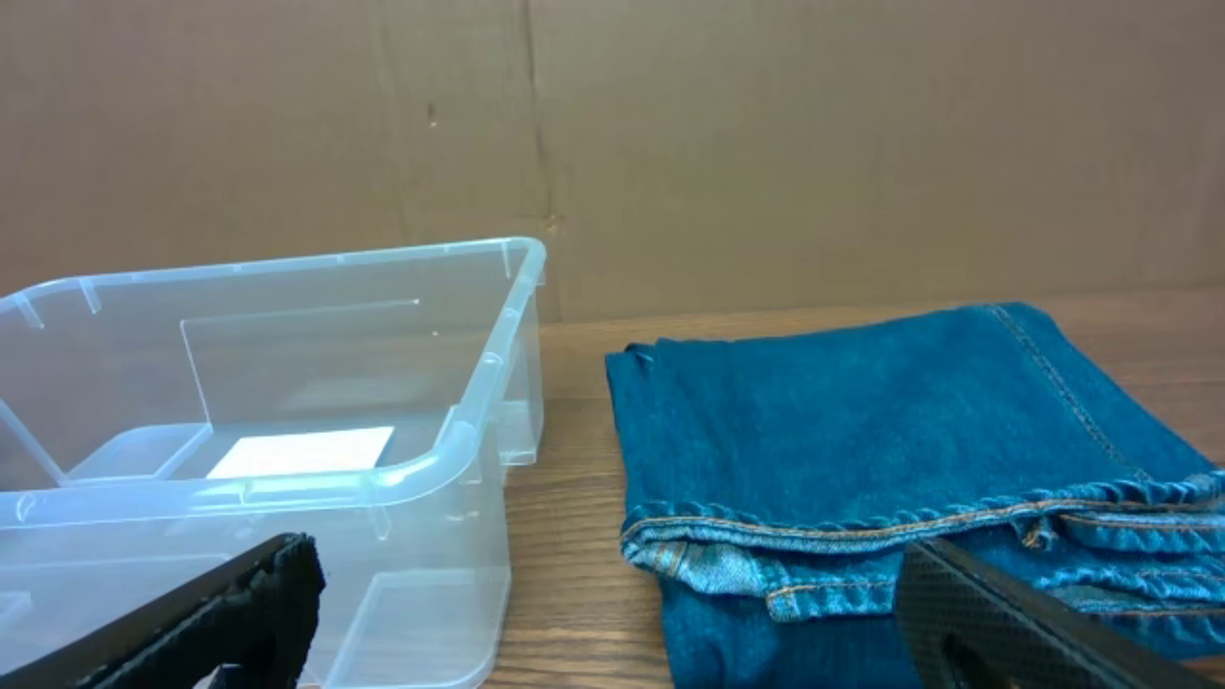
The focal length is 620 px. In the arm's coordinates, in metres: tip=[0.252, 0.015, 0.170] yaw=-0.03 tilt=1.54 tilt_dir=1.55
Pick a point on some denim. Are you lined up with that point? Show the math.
Denim: pixel (827, 446)
Spot straight below the gripper: below the picture
Error right in the picture ≈ 0.106 m
Error up in the picture ≈ 0.208 m
Picture right, in the arm's axes = (cos(yaw), sin(yaw)) = (cos(-0.03), sin(-0.03)) = (1.000, -0.030)
Picture up, in the arm's axes = (-sin(yaw), cos(yaw)) = (0.030, 1.000)
Move = error right × picture right + error up × picture up = 0.106 × (1.000, -0.030) + 0.208 × (0.030, 1.000) = (0.112, 0.205) m
Target = tip + move = (0.252, 0.015) + (0.112, 0.205) = (0.364, 0.220) m
Length of the move = √(0.112² + 0.205²) = 0.234 m
Lined up (within 0.02 m)? 0.234 ≥ 0.02, so no
